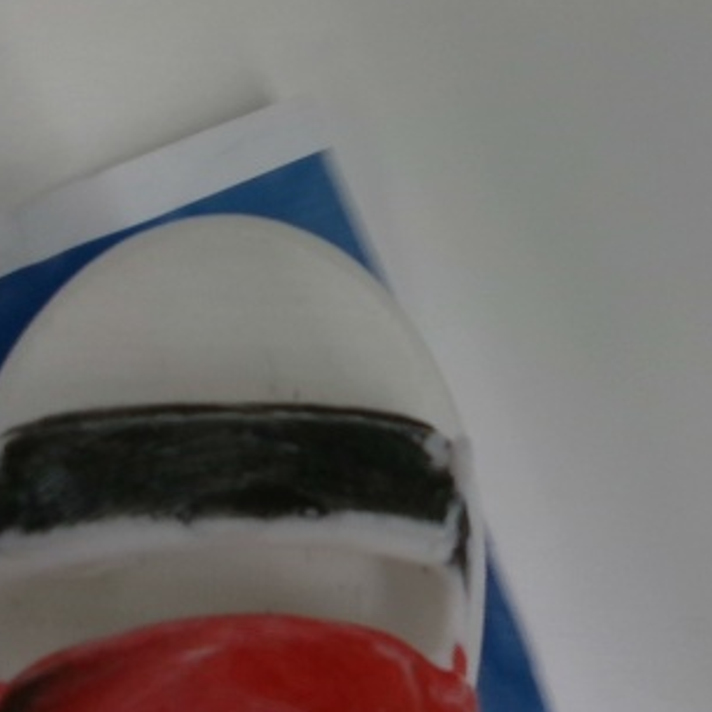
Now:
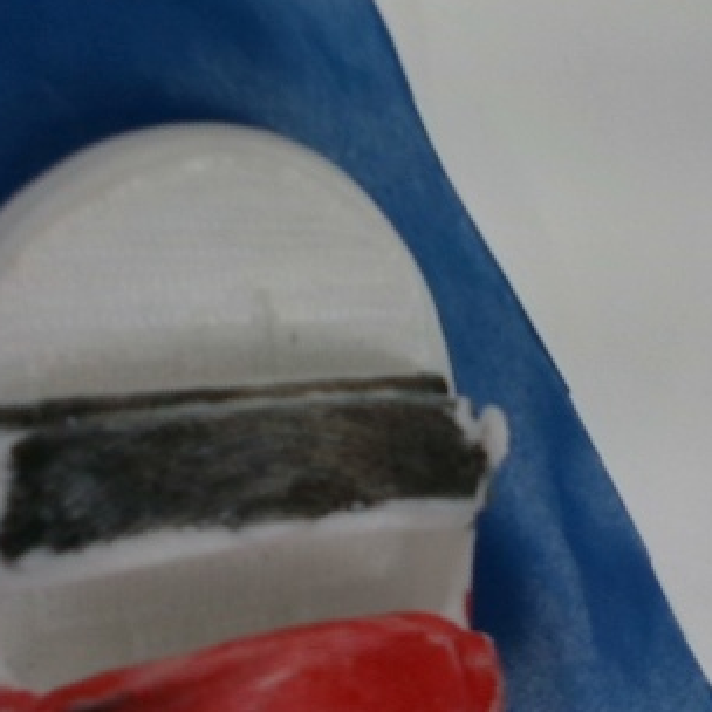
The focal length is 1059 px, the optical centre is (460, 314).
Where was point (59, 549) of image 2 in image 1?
moved
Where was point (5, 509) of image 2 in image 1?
moved
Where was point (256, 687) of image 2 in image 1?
moved
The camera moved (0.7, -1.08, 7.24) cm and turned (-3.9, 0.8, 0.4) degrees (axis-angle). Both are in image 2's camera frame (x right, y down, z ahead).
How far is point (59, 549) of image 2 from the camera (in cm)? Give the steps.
Match in image 1: it moved, so can't triangulate
Estimated depth ~ 9.4 cm
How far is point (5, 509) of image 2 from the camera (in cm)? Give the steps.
Match in image 1: it moved, so can't triangulate
Estimated depth ~ 9.3 cm
